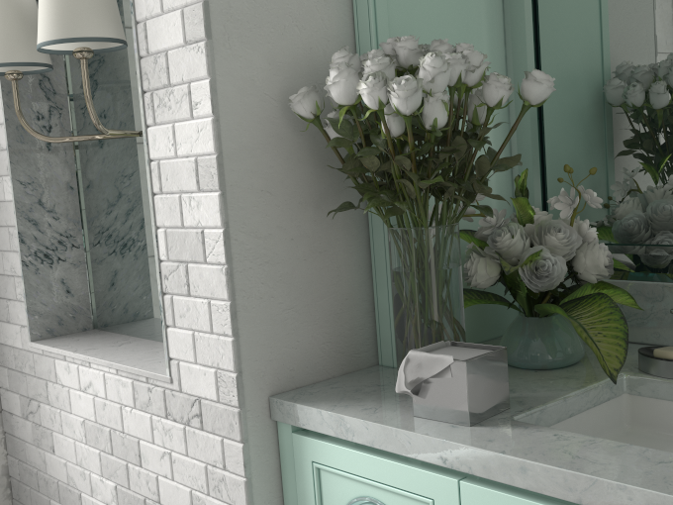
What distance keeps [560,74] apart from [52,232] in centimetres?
135

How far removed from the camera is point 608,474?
3.76 ft

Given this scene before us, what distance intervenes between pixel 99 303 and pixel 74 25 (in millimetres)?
891

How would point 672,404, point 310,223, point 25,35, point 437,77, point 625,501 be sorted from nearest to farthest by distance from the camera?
point 625,501, point 437,77, point 672,404, point 310,223, point 25,35

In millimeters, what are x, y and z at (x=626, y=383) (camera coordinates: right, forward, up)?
(542, 1641, -245)

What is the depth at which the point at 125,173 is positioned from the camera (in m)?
2.19

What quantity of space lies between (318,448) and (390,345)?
0.32 meters

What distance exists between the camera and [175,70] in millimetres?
1627

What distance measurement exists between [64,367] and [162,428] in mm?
459

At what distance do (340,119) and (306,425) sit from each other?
0.55 meters

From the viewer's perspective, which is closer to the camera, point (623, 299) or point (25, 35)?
point (623, 299)

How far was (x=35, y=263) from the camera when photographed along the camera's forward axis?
2301 millimetres

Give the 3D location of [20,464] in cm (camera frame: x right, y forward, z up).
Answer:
(-90, 247, -60)

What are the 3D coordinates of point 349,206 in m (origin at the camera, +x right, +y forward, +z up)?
(0.02, 1.64, 0.09)

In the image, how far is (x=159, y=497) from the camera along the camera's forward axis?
1.89m

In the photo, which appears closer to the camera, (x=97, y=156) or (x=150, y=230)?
(x=150, y=230)

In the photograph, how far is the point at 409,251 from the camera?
5.10 ft

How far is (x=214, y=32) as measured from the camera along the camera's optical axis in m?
1.56

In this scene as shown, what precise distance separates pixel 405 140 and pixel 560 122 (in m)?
0.56

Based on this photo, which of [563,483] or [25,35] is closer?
[563,483]

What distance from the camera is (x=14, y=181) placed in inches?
88.9

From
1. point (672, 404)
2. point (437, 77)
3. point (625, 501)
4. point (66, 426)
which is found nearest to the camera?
point (625, 501)

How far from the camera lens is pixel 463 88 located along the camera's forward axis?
1.49 meters
